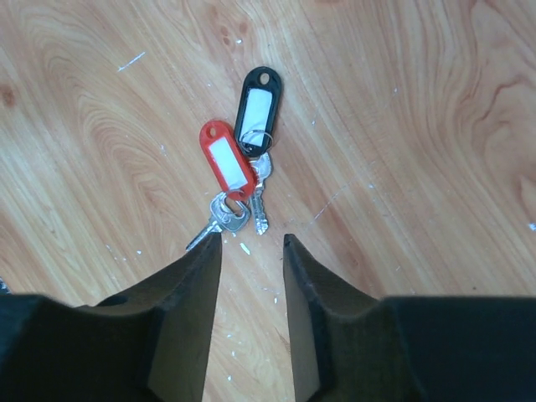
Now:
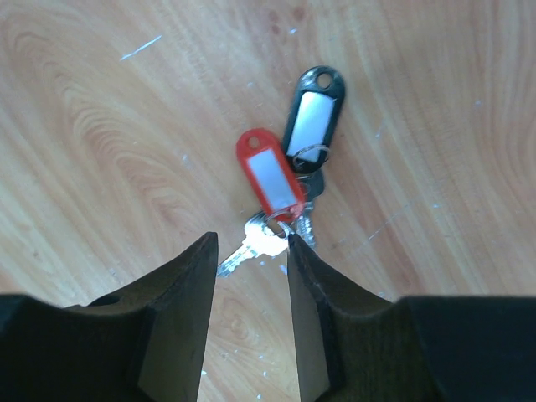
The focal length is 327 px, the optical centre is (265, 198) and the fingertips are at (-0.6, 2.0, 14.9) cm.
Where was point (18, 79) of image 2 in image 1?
[48, 91]
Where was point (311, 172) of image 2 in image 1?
[259, 155]
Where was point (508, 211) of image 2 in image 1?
[439, 190]
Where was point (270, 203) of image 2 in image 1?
[228, 185]
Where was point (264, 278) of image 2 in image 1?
[227, 256]
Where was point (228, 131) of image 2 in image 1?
[194, 124]
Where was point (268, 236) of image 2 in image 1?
[227, 214]
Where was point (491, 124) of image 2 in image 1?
[410, 108]
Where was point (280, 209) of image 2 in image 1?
[236, 190]
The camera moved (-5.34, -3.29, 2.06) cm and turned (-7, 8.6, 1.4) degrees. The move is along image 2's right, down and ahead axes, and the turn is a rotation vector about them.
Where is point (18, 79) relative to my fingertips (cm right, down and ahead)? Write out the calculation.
Match in image 1: (48, 91)
Lens distortion: small
Without the rotation = (48, 91) rotated by (7, -8.6, -1.4) degrees = (-50, 34)
Shift in x = -50 - 18 = -68 px
Pixels from centre = -50 - 265 = -315 px
Depth = (focal length × move right - pixels from centre × move ahead) / shift = (327 × (-5.34) - (-315) × 2.06) / (-68) = (-1746.18 - (-648.9)) / (-68) = -1097.28 / (-68) = 16.1 cm
Right of the camera ≈ -12.3 cm
Down from the camera ≈ -6.0 cm
From the fingertips = (right, down, depth) - fingertips = (-12.3, -6.0, 16.1) - (-0.6, 2.0, 14.9) = (-11.7, -8.0, 1.2) cm
If I closed now, would that point be between the fingertips? no
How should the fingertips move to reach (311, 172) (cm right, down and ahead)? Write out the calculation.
Match in image 1: (259, 155)
Lens distortion: small
Without the rotation = (259, 155) rotated by (7, -8.6, -1.4) degrees = (207, 113)
Shift in x = 207 - 311 = -104 px
Pixels from centre = 207 - 265 = -58 px
Depth = (focal length × move right - pixels from centre × move ahead) / shift = (327 × (-5.34) - (-58) × 2.06) / (-104) = (-1746.18 - (-119.48)) / (-104) = -1626.7 / (-104) = 15.6 cm
Right of the camera = (x - centre x) × depth / focal length = (311 - 265) × 15.6 / 327 = 2.2 cm
Down from the camera = (y - centre y) × depth / focal length = (172 - 198) × 15.6 / 327 = -1.2 cm
From the fingertips = (right, down, depth) - fingertips = (2.2, -1.2, 15.6) - (-0.6, 2.0, 14.9) = (2.8, -3.2, 0.7) cm
If I closed now, would that point be between the fingertips? no
